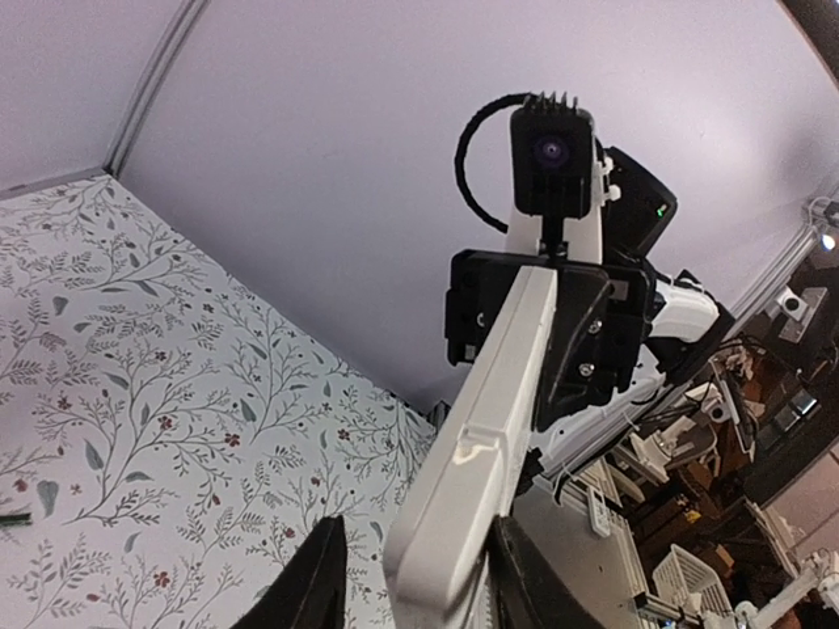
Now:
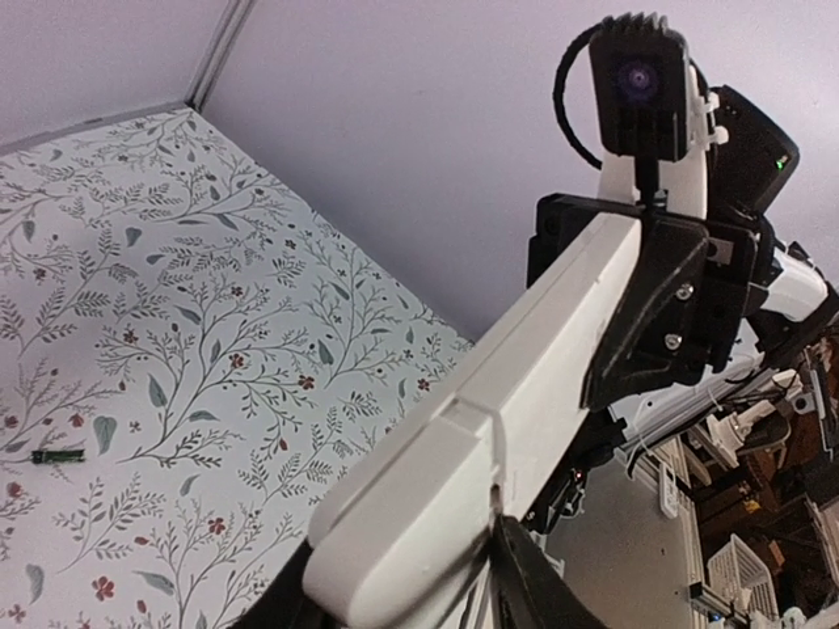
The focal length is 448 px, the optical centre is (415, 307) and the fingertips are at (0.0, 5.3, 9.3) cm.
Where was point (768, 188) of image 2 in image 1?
[650, 233]
